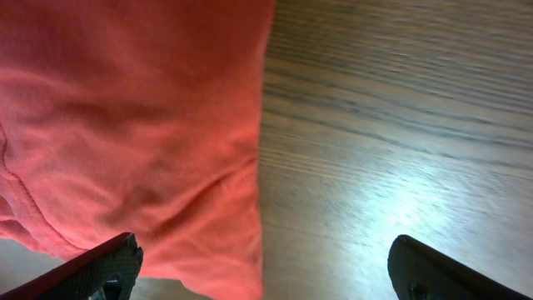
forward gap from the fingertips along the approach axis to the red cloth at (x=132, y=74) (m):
0.051
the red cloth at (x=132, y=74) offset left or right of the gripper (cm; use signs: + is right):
-5.9
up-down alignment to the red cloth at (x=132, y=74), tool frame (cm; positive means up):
5.2
